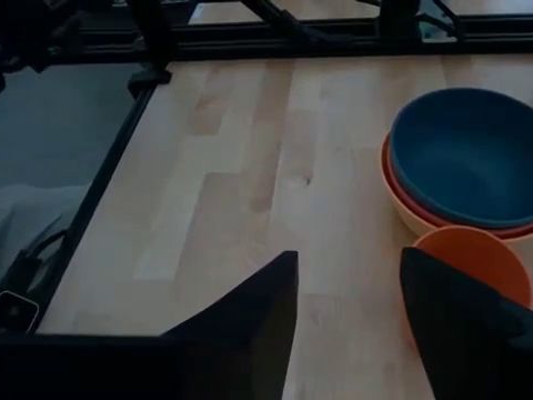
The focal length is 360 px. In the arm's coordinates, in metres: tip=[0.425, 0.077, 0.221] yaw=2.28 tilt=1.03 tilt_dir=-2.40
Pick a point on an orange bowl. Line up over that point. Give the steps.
Orange bowl: at (419, 220)
Where the gripper would land: (344, 398)
Error right in the image ≈ 0.066 m
Error up in the image ≈ 0.114 m
Image right, in the arm's axes = (cos(yaw), sin(yaw)) = (cos(2.28), sin(2.28)) = (-0.651, 0.759)
Image up, in the arm's axes = (-sin(yaw), cos(yaw)) = (-0.759, -0.651)
Move = error right · image right + error up · image up = 0.066 · (-0.651, 0.759) + 0.114 · (-0.759, -0.651) = (-0.129, -0.024) m
Goal = tip + move = (0.425, 0.077) + (-0.129, -0.024) = (0.296, 0.053) m
Length of the move = √((-0.129)² + (-0.024)²) = 0.131 m
Already lined up (within 0.02 m)? 0.131 ≥ 0.02, so no
